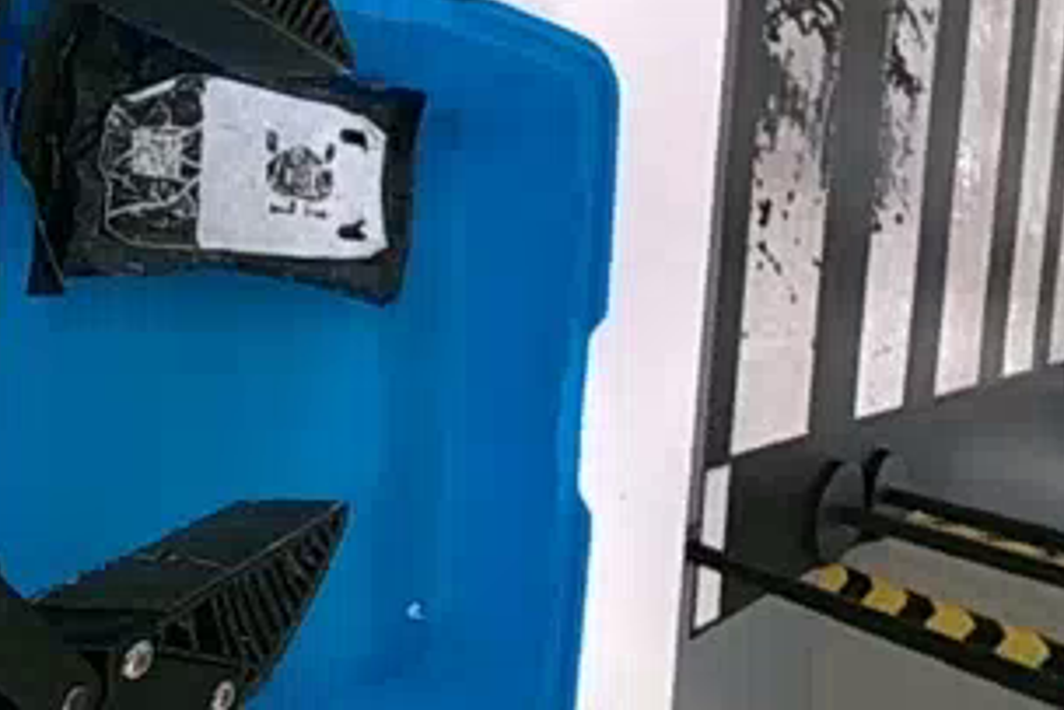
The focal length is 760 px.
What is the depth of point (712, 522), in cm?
194.0
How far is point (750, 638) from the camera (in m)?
2.117
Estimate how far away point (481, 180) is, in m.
0.349
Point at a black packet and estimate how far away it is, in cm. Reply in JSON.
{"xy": [257, 194], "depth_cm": 25.2}
